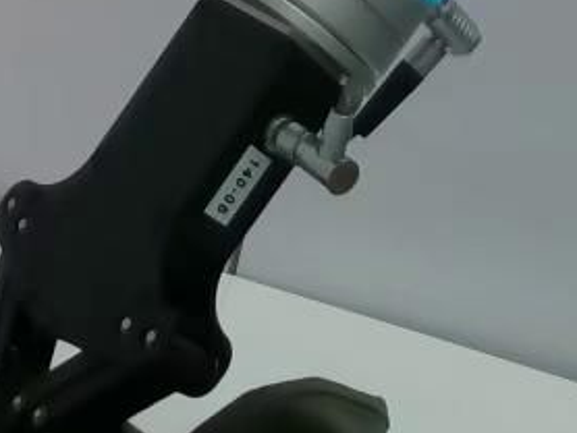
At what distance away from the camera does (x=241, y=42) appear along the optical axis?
36.8cm

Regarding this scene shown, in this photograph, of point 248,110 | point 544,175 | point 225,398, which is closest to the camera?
point 248,110

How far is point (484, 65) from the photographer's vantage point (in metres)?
0.793

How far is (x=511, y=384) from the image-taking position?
76.1 cm

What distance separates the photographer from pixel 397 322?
82.9 cm

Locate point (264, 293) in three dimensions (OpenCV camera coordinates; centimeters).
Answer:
(-1.5, 5.0, 82.3)

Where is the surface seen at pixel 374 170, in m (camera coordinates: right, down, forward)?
(0.055, -0.029, 0.818)

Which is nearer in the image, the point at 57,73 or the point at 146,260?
the point at 146,260

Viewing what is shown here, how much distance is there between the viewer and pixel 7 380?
40.4 cm

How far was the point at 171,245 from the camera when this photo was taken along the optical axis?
1.207ft

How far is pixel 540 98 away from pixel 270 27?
1.485 ft

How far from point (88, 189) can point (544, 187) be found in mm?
469

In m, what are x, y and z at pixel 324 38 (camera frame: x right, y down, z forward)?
(0.010, -0.050, 0.363)

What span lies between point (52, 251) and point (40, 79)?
50.0cm

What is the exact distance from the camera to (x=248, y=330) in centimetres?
73.8

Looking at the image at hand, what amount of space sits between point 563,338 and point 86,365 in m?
0.487

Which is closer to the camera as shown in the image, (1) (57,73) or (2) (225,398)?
(2) (225,398)

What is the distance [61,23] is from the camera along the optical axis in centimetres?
85.3

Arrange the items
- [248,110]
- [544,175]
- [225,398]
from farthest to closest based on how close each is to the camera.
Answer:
[544,175], [225,398], [248,110]

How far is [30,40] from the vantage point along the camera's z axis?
86.0 centimetres

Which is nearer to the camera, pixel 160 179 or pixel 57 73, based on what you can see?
pixel 160 179

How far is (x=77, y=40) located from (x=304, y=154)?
516 mm

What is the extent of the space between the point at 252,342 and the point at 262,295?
105 mm
